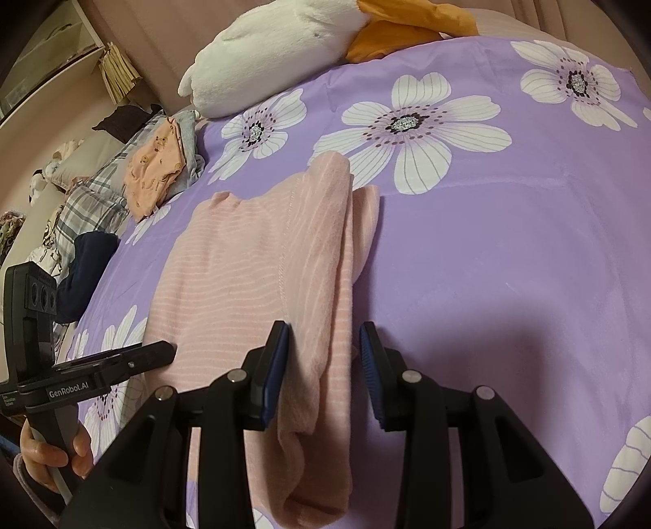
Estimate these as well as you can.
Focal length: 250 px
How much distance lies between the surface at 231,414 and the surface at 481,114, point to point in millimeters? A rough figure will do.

329 mm.

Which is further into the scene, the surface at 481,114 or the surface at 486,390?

The surface at 481,114.

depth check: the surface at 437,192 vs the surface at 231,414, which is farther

The surface at 437,192.

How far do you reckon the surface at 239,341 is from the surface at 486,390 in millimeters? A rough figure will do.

128 mm.

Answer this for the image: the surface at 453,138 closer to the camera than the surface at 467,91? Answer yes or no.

Yes.

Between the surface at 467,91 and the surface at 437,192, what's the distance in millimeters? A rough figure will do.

226 mm.

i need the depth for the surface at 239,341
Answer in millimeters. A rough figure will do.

138 mm.

